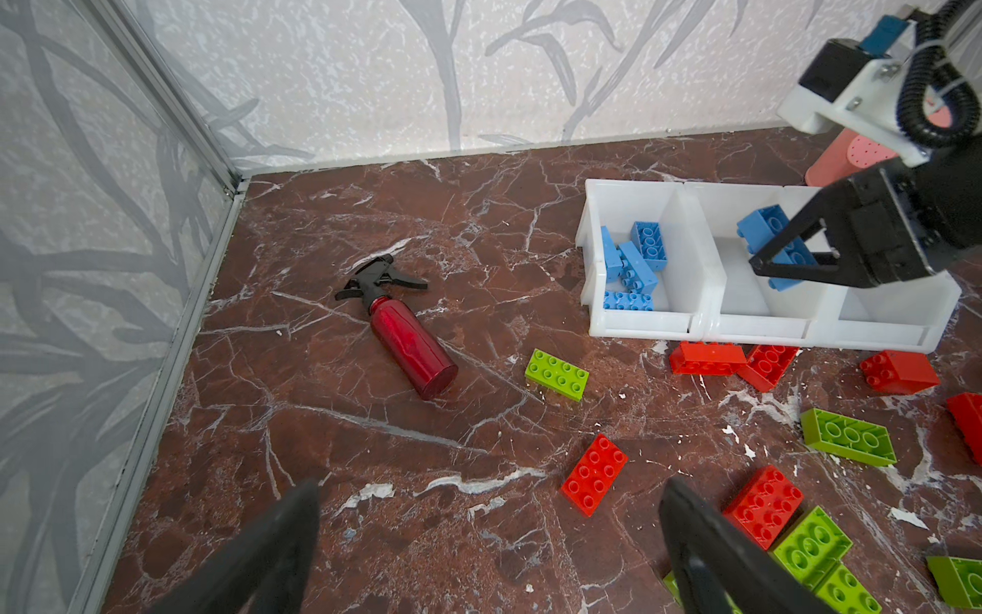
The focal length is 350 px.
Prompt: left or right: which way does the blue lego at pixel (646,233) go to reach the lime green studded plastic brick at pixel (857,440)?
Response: Right.

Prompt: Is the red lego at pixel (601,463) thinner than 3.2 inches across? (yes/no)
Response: Yes.

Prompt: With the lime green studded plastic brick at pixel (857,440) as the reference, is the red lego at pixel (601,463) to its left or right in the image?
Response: Left.

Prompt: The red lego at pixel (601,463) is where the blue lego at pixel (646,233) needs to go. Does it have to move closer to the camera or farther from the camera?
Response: Closer.

